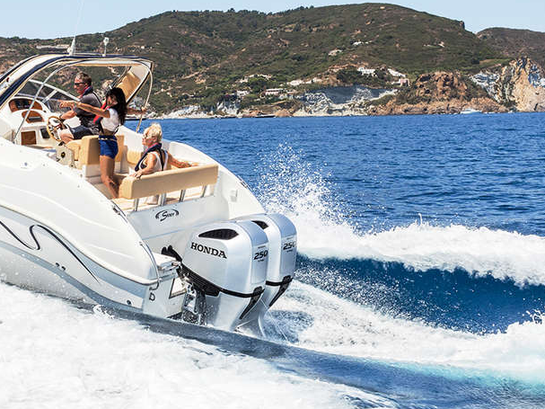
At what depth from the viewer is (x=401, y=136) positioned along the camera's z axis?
51857 millimetres

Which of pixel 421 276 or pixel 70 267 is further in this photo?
pixel 421 276

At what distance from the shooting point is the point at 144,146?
338 inches

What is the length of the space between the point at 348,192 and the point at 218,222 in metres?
11.8

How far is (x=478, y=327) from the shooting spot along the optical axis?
8194 mm

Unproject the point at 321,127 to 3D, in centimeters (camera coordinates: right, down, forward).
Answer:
(498, -794, 7459)

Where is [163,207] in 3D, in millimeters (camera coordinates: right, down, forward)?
(-1246, 29, 8198)

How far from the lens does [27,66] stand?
8.47 m

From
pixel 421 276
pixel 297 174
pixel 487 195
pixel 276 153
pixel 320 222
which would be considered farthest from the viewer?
pixel 276 153

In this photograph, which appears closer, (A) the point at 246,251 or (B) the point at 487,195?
(A) the point at 246,251

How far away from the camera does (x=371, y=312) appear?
28.5 feet

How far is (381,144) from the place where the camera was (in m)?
42.2

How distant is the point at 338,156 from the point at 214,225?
25.7 m

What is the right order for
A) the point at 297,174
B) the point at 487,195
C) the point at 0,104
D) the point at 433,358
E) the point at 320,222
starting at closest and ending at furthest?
the point at 433,358, the point at 0,104, the point at 320,222, the point at 487,195, the point at 297,174

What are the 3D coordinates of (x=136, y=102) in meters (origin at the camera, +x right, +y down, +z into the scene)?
(-1.83, -1.36, 9.54)

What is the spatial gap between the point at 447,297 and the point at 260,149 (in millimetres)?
32385

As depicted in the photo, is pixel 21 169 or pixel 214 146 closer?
pixel 21 169

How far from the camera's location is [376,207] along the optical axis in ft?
56.8

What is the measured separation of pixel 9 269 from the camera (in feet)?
26.3

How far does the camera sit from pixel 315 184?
72.0 feet

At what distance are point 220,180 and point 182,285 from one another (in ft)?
5.93

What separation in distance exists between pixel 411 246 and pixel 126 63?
16.4ft

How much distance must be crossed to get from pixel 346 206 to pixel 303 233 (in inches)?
206
